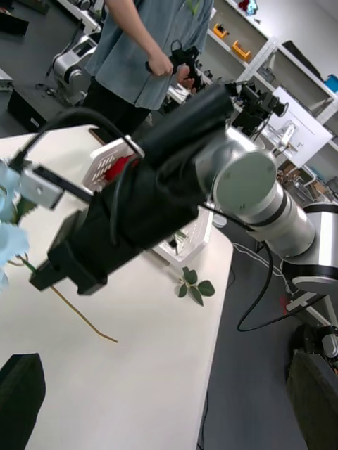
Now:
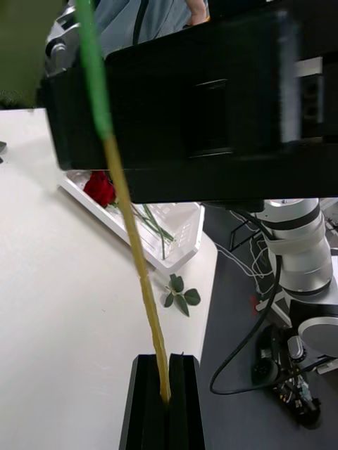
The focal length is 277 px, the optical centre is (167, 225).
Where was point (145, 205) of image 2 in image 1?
hidden
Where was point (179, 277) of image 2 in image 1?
[193, 270]
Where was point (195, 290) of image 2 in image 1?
[208, 281]
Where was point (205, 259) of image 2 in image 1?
[219, 254]
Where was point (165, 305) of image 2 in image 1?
[179, 295]
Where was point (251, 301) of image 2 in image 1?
[281, 302]
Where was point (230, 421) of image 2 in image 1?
[265, 421]
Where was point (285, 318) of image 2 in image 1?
[318, 316]
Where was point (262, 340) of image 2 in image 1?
[294, 340]
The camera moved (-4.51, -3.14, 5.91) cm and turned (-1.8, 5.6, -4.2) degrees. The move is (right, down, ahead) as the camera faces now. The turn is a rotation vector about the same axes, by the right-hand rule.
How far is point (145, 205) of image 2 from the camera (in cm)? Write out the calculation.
Same point in image 1: hidden, so can't triangulate
Estimated depth ≈ 81.8 cm
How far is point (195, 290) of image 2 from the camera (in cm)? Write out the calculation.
Same point in image 1: (208, 281)
Lens distortion: small
Without the rotation = (208, 281) rotated by (1.8, -5.6, 4.2) degrees = (177, 273)
Parallax in x = 177 - 195 = -18 px
Pixels from centre = 177 - 167 = 10 px
Depth = (focal length * move right - pixels from centre * move ahead) / parallax = (277 * (-4.51) - 10 * 5.91) / (-18) = (-1249.27 - 59.1) / (-18) = -1308.37 / (-18) = 72.7 cm
